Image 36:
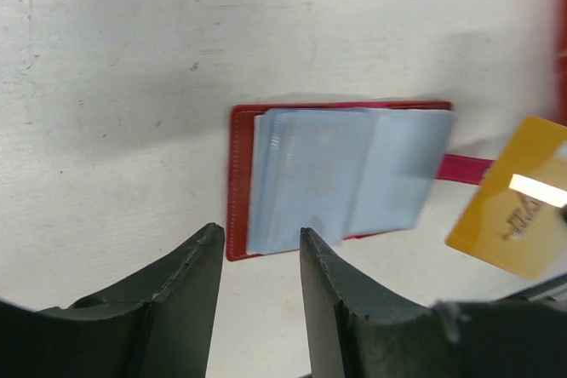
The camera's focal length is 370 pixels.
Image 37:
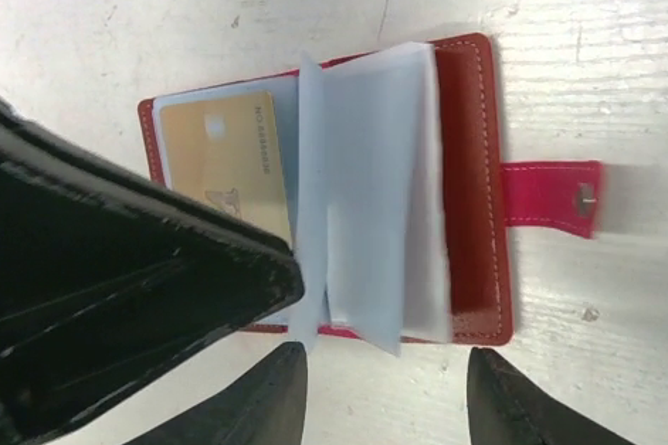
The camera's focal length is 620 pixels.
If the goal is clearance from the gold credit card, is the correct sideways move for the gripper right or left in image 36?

Left

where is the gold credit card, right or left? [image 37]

Left

